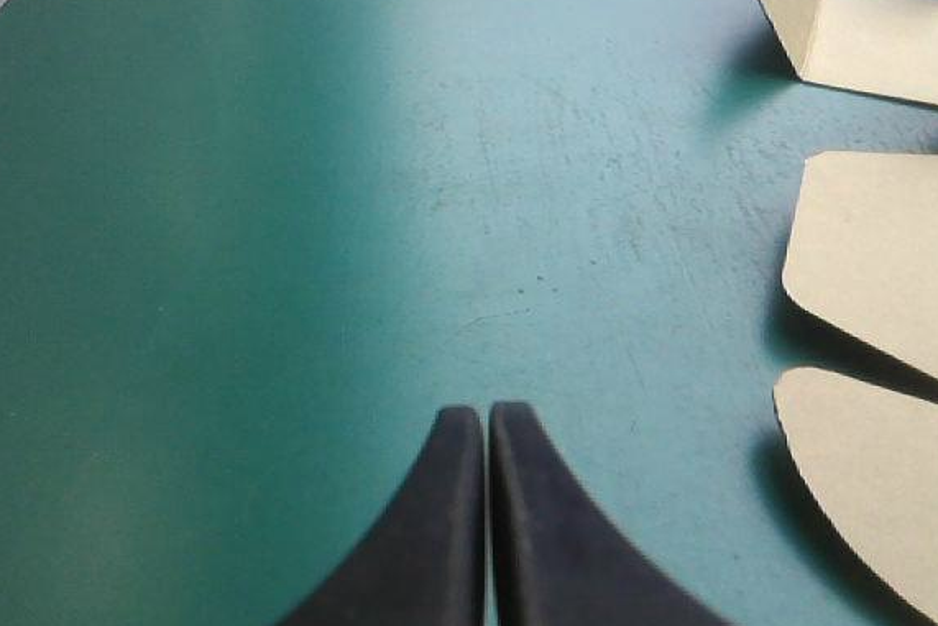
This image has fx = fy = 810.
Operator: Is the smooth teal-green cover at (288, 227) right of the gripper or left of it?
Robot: left
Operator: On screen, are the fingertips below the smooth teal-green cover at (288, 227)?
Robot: yes
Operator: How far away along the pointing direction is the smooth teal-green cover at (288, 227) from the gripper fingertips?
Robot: 307 millimetres
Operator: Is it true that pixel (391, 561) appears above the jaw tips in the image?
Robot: no
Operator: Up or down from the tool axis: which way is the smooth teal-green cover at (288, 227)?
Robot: down
